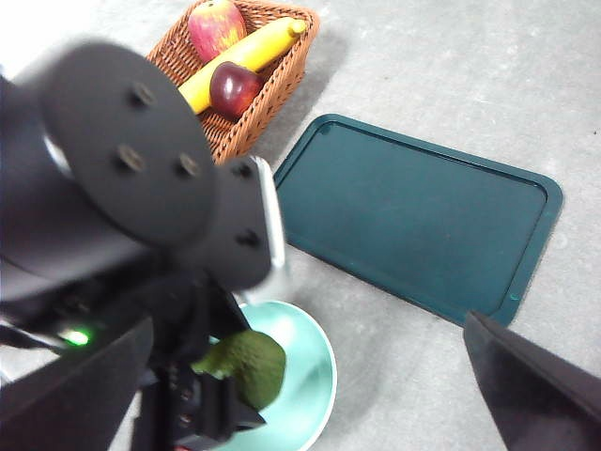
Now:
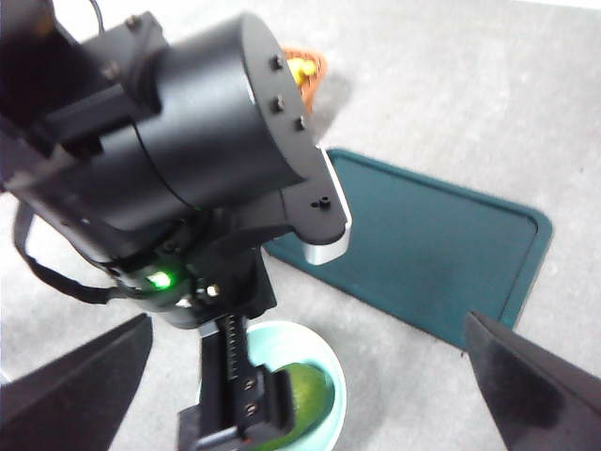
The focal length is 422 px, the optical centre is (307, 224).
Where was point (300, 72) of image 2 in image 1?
[290, 31]
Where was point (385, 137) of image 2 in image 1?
[383, 101]
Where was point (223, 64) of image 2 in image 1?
moved
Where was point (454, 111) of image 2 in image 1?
[457, 70]
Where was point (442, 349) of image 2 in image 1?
[444, 327]
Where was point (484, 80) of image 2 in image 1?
[490, 35]
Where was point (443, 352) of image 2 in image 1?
[445, 331]
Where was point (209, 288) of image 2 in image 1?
moved
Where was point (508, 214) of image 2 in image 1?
[515, 182]
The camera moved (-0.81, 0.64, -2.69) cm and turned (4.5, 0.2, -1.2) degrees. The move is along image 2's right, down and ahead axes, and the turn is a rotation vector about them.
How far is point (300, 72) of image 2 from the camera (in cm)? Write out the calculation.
Match in image 1: (290, 31)
Lens distortion: small
Corrected for the turn = (290, 31) rotated by (-4.5, -0.2, 1.2) degrees = (293, 69)
Parallax in x = 293 - 300 = -7 px, too small to triangulate
Depth by eye ≈ 51.3 cm
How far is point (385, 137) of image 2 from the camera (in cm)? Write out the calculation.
Match in image 1: (383, 101)
Lens distortion: small
Corrected for the turn = (383, 101) rotated by (-4.5, -0.2, 1.2) degrees = (382, 138)
Parallax in x = 382 - 385 = -3 px, too small to triangulate
Depth by eye ≈ 53.3 cm
